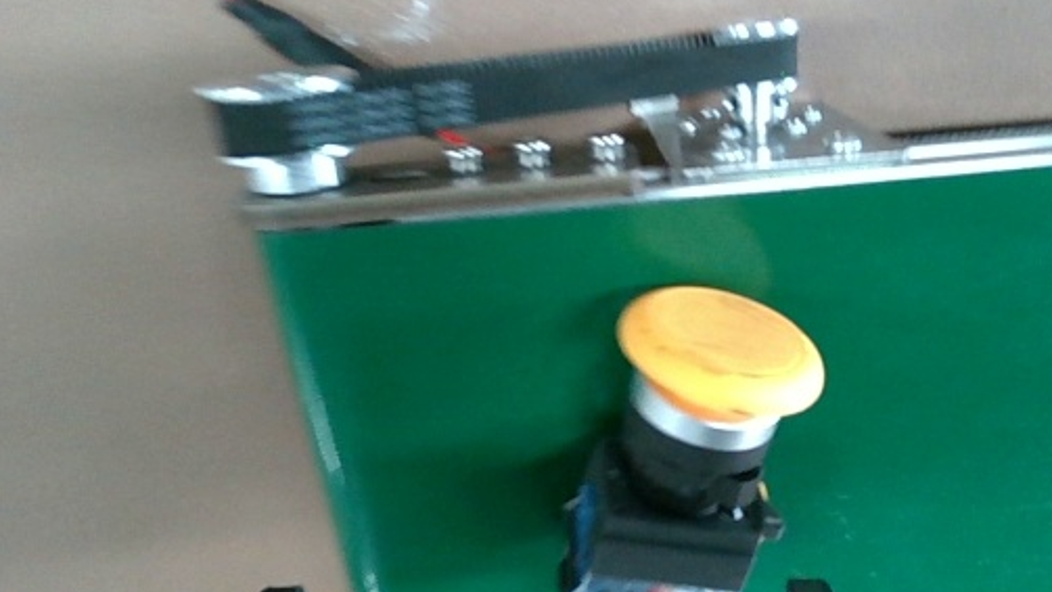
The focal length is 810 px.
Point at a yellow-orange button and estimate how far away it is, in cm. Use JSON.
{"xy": [724, 358], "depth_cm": 15.6}
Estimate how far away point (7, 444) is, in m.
0.25
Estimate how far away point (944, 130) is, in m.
0.23
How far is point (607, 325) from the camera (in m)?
0.17
